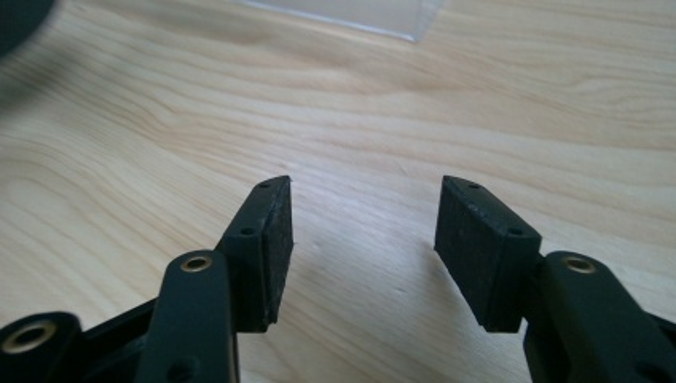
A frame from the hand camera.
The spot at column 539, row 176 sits 13.3 centimetres from the camera.
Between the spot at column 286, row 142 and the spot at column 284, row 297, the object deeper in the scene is the spot at column 286, row 142.
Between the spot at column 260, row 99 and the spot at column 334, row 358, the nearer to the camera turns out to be the spot at column 334, row 358.
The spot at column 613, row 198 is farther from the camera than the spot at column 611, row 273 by 6.1 centimetres.
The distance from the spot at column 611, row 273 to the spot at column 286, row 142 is 12.1 centimetres.
